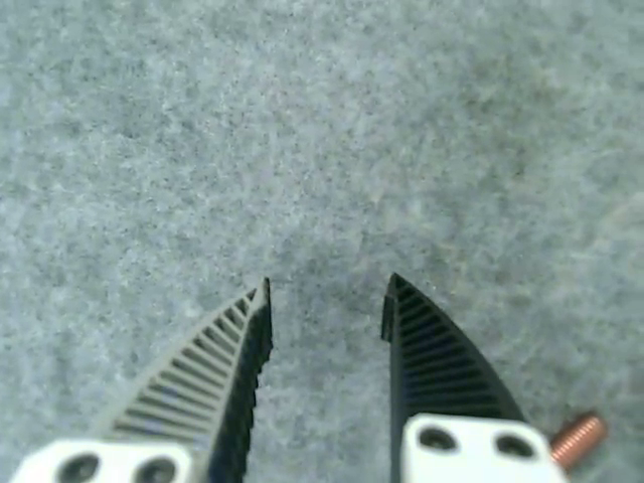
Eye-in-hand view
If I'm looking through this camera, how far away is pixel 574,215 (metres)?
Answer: 0.137 metres
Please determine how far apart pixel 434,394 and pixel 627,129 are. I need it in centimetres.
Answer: 10.6 centimetres
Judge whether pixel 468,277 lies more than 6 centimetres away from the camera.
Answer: yes
